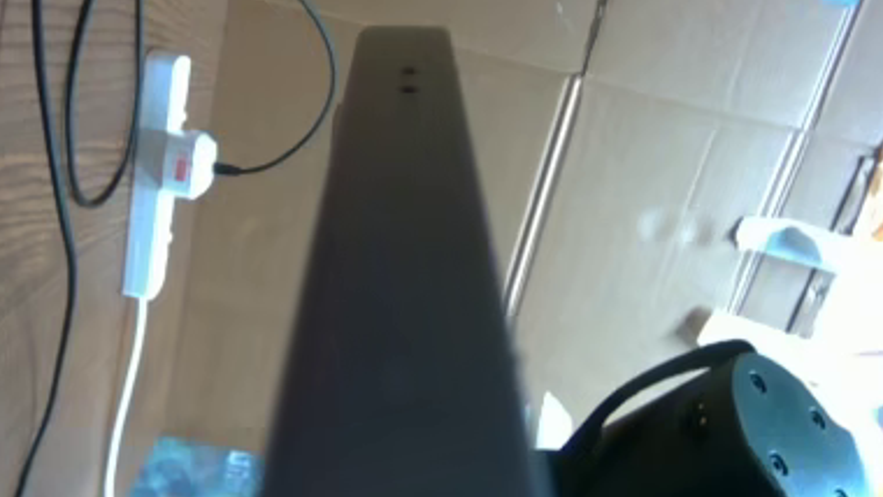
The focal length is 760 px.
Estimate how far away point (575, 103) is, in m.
0.947
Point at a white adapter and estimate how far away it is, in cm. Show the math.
Position in the image: (177, 152)
Edge pixels: (164, 282), (184, 57)
Apparent span = sqrt((184 - 164)^2 + (282 - 57)^2) = 226 px
Real span ≈ 19.5 cm
Depth = focal length * real span / apparent span = 760 * 19.5 / 226 = 65.6 cm
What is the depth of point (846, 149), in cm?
96.7
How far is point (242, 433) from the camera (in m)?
1.086
